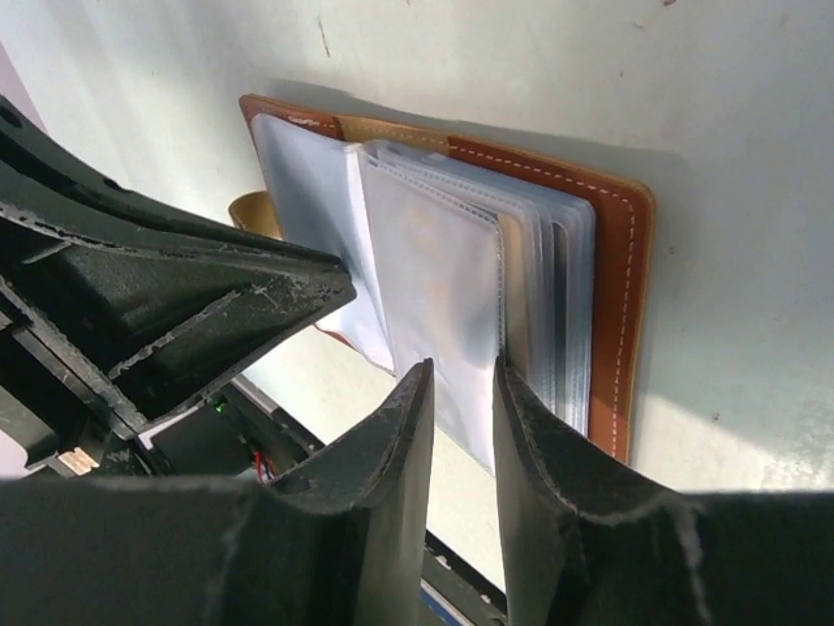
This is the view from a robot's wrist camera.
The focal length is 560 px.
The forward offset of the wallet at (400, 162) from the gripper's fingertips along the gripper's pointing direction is 0.043 meters.
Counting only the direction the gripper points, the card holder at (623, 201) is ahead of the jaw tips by 0.006 meters.
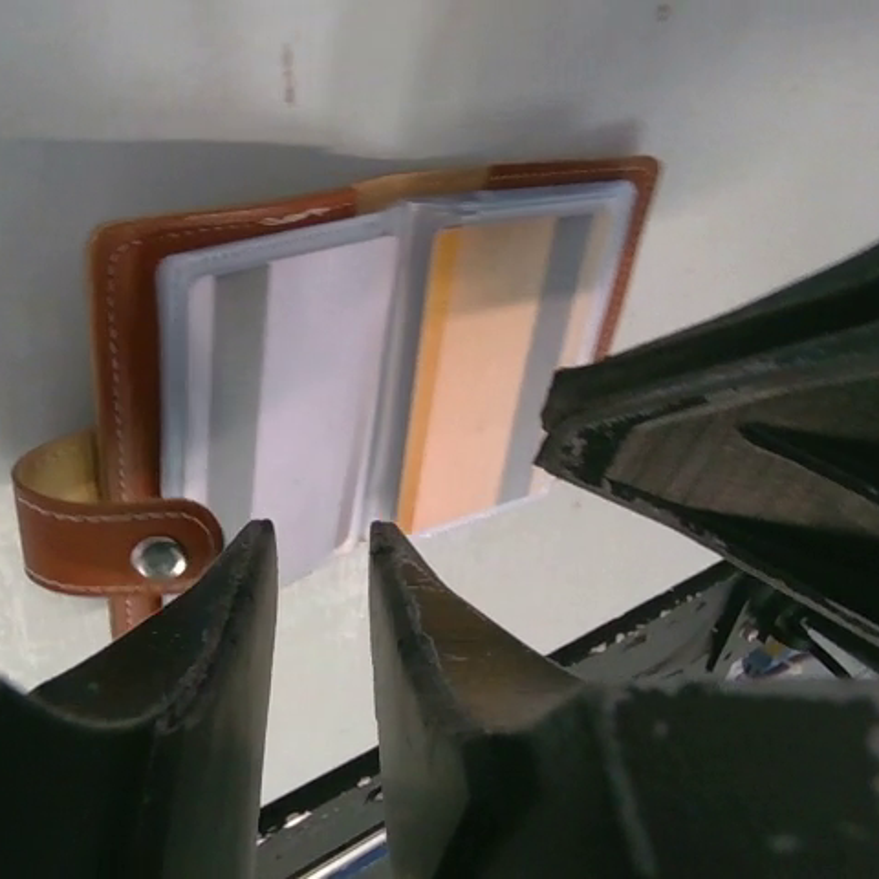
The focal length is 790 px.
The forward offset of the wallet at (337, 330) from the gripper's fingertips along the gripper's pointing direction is 0.046 meters.
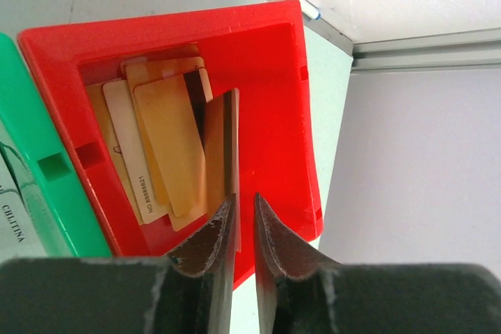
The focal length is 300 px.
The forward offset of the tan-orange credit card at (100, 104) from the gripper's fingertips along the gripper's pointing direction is 0.046 meters.
